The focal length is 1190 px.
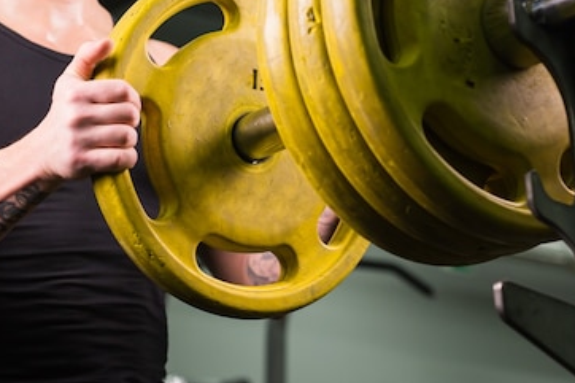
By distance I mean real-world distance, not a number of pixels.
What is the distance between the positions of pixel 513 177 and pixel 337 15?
11.1 inches

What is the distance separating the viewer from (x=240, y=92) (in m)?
1.65

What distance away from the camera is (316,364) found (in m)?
8.11

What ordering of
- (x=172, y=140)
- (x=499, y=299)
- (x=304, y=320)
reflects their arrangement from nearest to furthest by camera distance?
(x=499, y=299) < (x=172, y=140) < (x=304, y=320)

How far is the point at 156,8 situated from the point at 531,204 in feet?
2.19

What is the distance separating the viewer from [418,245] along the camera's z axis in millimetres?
1226

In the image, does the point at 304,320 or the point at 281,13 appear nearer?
the point at 281,13

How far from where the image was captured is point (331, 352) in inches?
323

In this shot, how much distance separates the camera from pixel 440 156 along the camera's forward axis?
120 centimetres

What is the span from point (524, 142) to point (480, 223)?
0.13 meters

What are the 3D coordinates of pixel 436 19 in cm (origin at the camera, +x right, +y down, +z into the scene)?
(15, -17, 121)

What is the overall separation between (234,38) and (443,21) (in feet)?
1.79

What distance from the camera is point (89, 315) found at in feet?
5.55

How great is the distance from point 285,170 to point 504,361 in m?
7.86

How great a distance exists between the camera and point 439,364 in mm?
8845

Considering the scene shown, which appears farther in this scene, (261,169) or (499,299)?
(261,169)

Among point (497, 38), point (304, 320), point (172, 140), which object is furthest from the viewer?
point (304, 320)

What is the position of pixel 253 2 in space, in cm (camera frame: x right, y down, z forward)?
(-5, -28, 177)

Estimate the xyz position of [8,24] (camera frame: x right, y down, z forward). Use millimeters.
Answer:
(-432, -258, 1817)

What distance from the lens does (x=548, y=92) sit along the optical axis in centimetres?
127

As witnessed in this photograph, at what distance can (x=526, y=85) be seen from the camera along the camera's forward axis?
1.26 metres

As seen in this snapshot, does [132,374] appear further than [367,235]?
Yes

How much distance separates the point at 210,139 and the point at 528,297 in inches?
26.4
